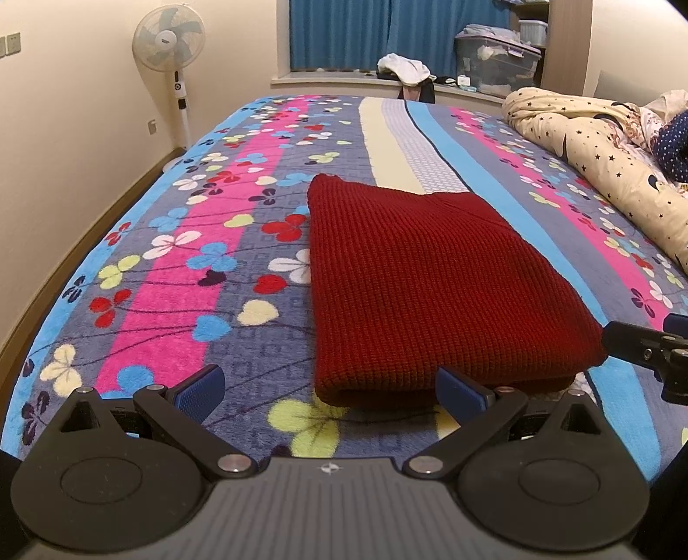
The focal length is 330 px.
- Point to a flowered bedspread.
- <202, 242>
- standing fan visible? Return a boolean.
- True
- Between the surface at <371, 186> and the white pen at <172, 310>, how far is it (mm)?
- Not found.
- What distance separates the surface at <313, 258> from the dark red knitted sweater at <430, 277> (mm)?
- 109 mm.
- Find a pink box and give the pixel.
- No pink box in this image.
